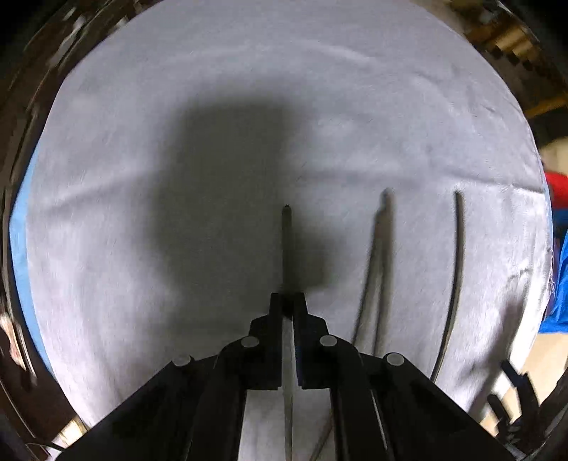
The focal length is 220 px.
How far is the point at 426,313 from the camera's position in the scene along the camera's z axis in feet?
0.545

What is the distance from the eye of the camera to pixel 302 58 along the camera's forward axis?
0.553 feet

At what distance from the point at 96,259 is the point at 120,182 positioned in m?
0.080

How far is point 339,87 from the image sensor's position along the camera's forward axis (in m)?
0.168

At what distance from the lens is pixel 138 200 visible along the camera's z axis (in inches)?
6.28

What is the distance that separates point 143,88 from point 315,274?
27.1cm

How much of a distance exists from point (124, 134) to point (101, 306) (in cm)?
17.9

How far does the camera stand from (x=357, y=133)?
0.167 meters

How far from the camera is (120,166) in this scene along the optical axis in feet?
0.521

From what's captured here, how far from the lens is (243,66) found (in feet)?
0.545

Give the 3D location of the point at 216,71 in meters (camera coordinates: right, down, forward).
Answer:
(-0.069, -0.180, 0.165)

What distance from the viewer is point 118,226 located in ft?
0.518

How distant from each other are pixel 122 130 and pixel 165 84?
68 mm

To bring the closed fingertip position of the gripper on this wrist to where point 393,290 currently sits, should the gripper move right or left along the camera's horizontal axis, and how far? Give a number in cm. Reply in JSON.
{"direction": "right", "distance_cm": 9.3}

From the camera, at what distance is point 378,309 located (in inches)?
6.46

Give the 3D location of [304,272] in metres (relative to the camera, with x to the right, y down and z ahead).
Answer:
(0.016, 0.021, 0.160)

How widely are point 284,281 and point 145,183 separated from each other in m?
0.149

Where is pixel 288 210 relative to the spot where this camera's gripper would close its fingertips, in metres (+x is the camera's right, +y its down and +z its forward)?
(0.004, -0.060, 0.033)

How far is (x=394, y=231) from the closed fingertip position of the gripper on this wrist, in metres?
0.108

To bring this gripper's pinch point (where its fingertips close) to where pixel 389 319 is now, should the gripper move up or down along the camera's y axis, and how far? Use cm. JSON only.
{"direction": "down", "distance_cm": 3.0}

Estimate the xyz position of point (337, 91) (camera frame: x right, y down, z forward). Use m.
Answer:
(0.052, -0.148, 0.168)

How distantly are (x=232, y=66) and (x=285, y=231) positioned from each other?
184mm
